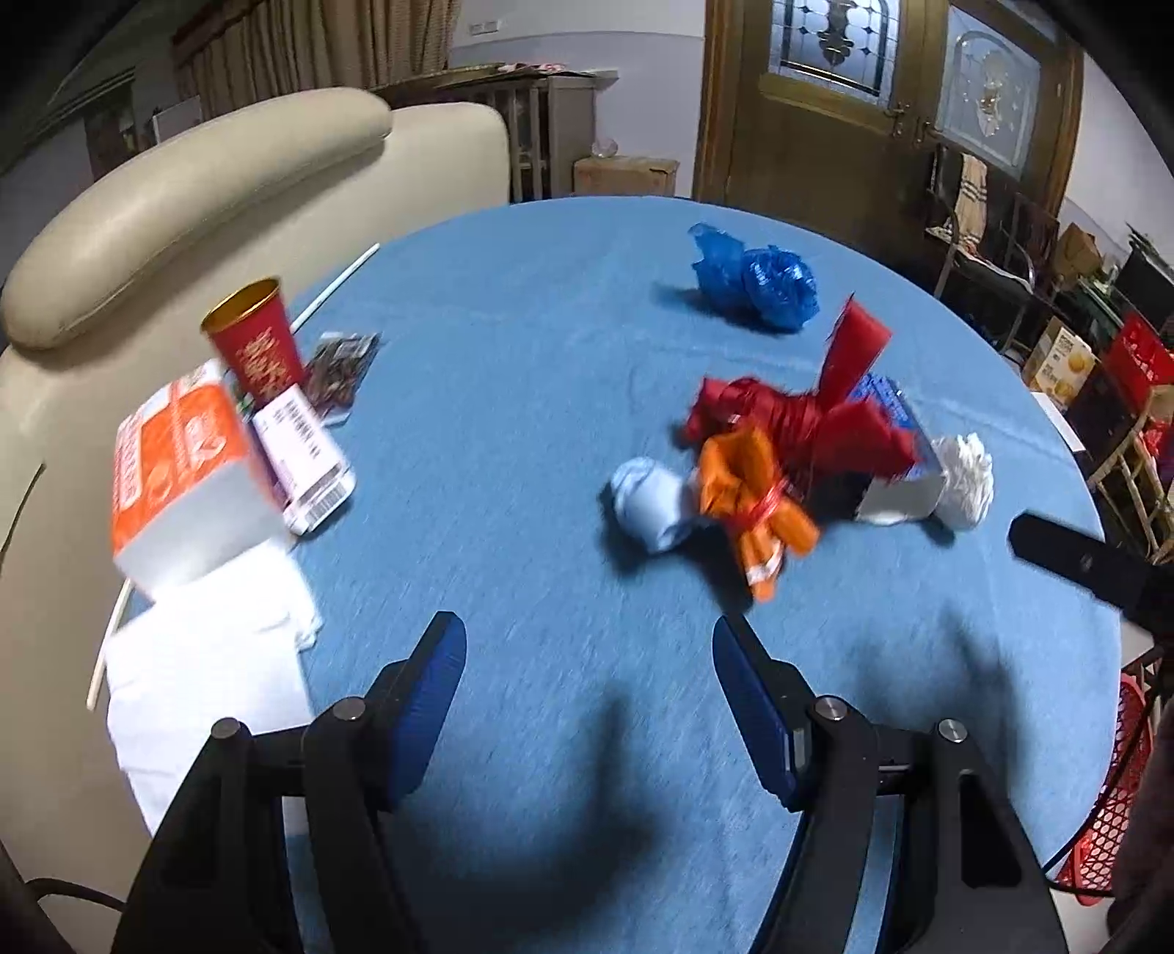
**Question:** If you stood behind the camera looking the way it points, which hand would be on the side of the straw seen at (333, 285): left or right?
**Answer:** Left

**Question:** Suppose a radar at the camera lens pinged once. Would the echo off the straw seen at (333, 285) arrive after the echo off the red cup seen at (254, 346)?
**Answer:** Yes

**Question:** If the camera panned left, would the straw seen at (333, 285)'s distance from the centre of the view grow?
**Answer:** No

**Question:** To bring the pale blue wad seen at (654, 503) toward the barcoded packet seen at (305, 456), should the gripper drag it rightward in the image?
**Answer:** No

